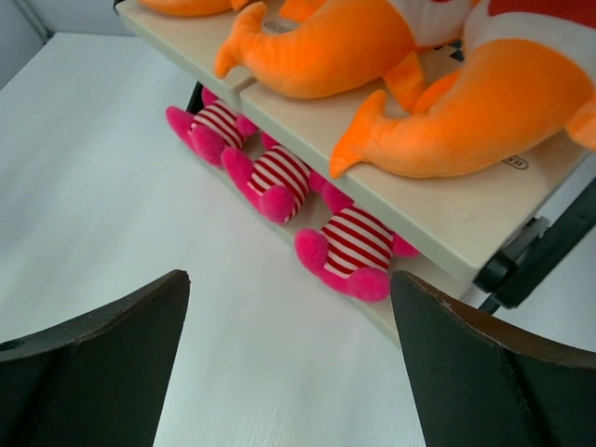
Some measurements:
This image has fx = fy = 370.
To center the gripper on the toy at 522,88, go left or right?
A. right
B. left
A
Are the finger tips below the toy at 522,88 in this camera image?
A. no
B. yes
B
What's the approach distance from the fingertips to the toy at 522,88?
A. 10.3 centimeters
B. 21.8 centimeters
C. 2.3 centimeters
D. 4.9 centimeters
A
